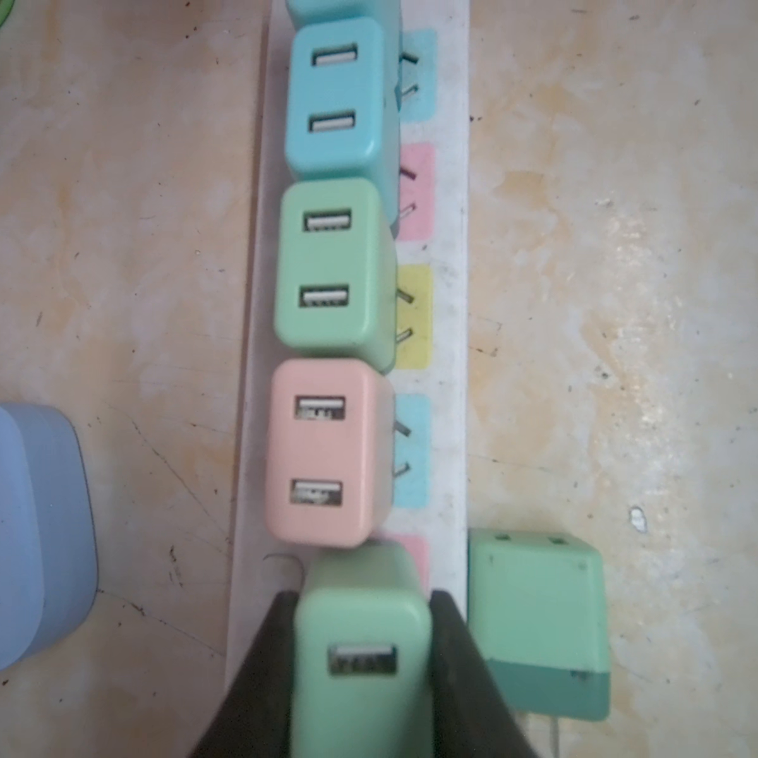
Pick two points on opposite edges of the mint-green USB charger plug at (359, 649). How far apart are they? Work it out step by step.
Real span ≈ 2.4 cm
Edges: (295, 649), (429, 649)
Span in pixels = 429 − 295 = 134 px
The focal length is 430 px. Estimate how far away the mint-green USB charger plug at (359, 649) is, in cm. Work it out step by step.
Distance from the camera = focal length × real span ÷ span in pixels = 430 × 2.4 ÷ 134 = 7.7 cm
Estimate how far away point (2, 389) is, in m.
0.21
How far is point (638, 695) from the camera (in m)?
0.14
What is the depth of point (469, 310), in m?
0.17
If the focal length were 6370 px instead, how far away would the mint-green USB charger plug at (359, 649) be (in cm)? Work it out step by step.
Distance from the camera = focal length × real span ÷ span in pixels = 6370 × 2.4 ÷ 134 = 114.1 cm
